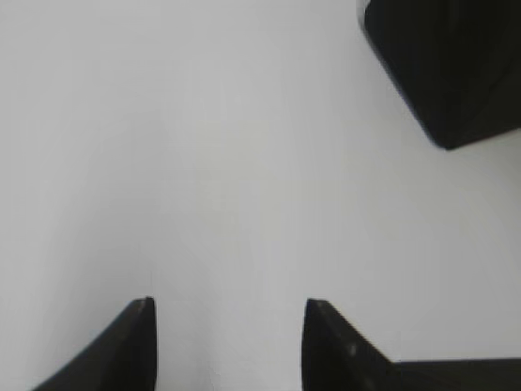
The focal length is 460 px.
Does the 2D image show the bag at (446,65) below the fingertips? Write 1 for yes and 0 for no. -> 0
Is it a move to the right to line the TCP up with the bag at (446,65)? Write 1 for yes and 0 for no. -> 1
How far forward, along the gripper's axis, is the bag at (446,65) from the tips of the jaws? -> approx. 263 mm
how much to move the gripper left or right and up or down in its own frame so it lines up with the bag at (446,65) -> right: 163 mm and up: 52 mm
